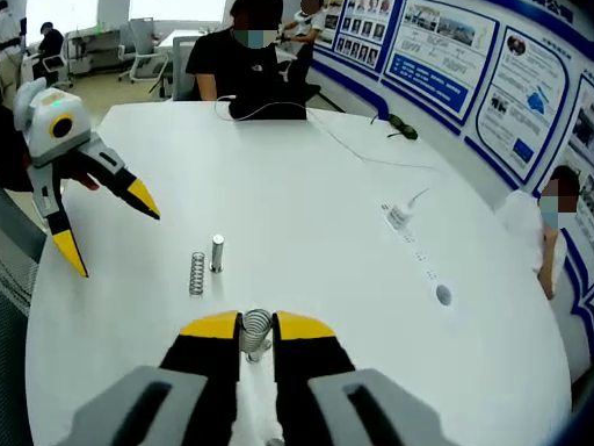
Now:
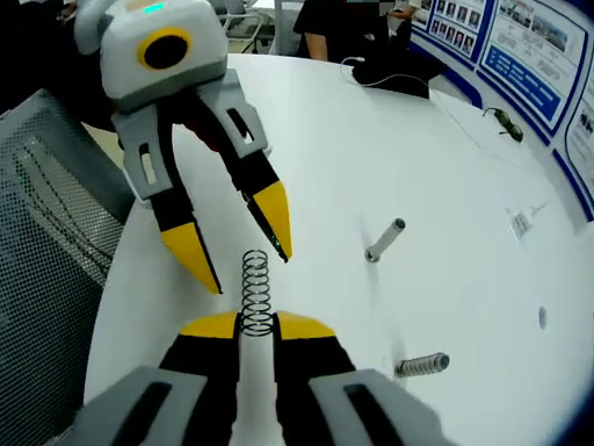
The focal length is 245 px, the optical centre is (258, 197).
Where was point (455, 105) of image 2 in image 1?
[336, 120]
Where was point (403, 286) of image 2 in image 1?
[248, 289]
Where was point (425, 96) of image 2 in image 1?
[302, 118]
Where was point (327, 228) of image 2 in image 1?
[180, 250]
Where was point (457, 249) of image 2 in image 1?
[312, 252]
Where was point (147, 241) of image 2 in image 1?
[58, 271]
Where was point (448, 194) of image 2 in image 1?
[305, 206]
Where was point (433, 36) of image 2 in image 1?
[338, 54]
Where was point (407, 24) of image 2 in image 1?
[309, 47]
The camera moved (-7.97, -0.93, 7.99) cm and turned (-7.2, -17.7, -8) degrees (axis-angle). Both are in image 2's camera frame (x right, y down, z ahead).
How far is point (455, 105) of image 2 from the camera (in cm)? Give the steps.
Match in image 1: (336, 120)
Lens distortion: too large to triangulate
Depth ≈ 51.7 cm
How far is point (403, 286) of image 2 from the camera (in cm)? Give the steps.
Match in image 1: (248, 289)
Lens distortion: too large to triangulate
Depth ≈ 19.5 cm
